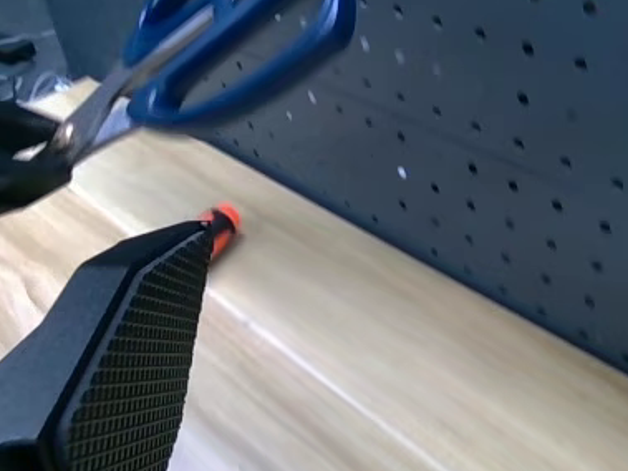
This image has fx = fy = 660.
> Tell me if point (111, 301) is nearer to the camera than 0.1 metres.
Yep.
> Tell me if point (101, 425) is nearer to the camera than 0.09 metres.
Yep.
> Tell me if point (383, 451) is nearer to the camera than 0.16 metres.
Nope.
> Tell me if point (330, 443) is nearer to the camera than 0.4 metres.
Yep.
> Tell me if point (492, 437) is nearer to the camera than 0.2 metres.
Nope.
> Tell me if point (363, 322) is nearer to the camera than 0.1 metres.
Nope.
